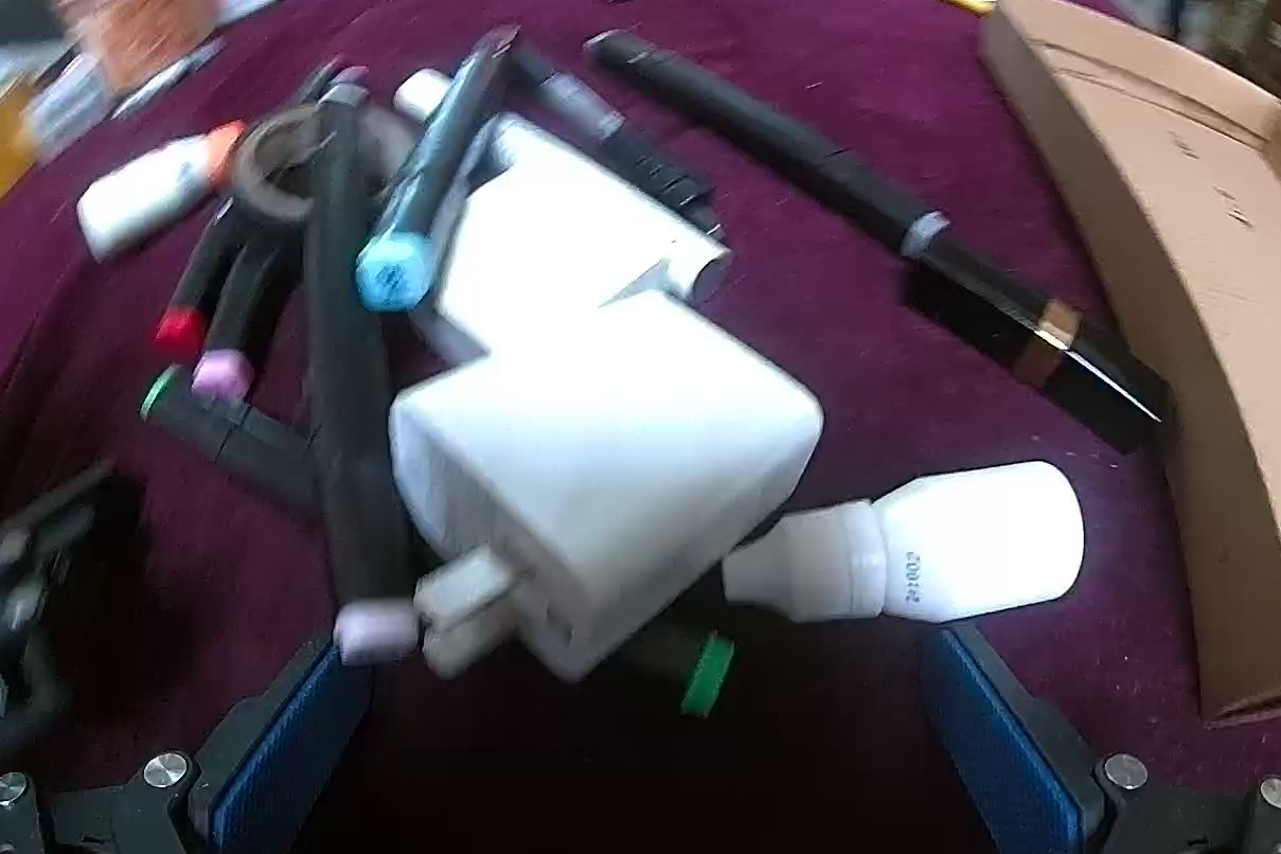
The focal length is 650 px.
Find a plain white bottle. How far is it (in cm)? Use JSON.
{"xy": [956, 545], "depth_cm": 9.2}
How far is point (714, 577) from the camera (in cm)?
10.2
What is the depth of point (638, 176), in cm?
14.8
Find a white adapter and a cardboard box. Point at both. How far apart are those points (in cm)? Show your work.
White adapter: pixel (591, 463), depth ≈ 8.0 cm
Cardboard box: pixel (1133, 124), depth ≈ 17.6 cm
Difference across the image ≈ 23.5 cm
Depth difference = 17.6 - 8.0 = 9.6 cm
Straight-line distance = sqrt(difference across the image^2 + depth difference^2) = sqrt(23.5^2 + 9.6^2) = 25.4 cm
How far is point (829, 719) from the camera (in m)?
0.091
